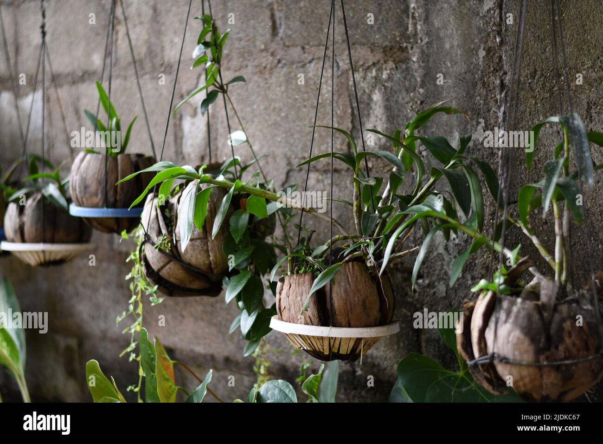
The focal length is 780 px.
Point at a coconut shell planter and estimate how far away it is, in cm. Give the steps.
Location: (335, 312)
Edge pixels: (272, 318), (393, 309)
Apparent span = √((393 - 272)² + (318 - 309)²) = 121 px
Real span ≈ 17.8 cm
Distance from the camera = focal length · real span / apparent span = 780 · 17.8 / 121 = 114.7 cm
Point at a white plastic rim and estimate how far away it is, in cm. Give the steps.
Location: (334, 330)
Edge pixels: (270, 327), (399, 330)
Apparent span = √((399 - 270)² + (330 - 327)²) = 129 px
Real span ≈ 18.8 cm
Distance from the camera = focal length · real span / apparent span = 780 · 18.8 / 129 = 113.7 cm
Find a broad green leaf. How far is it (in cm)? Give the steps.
Location: (148, 366)
Edge pixels: (143, 327), (153, 401)
Apparent span = √((153 - 143)² + (401 - 327)²) = 75 px
Real span ≈ 13.4 cm
Distance from the camera = focal length · real span / apparent span = 780 · 13.4 / 75 = 139.4 cm
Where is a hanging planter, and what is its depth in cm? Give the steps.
Location: (106, 176)
Edge pixels: (99, 82), (108, 231)
Apparent span = √((108 - 99)² + (231 - 82)²) = 149 px
Real span ≈ 27.1 cm
Distance from the camera = focal length · real span / apparent span = 780 · 27.1 / 149 = 141.9 cm
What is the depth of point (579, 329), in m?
0.984
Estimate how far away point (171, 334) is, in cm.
173.5
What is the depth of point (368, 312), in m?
1.149
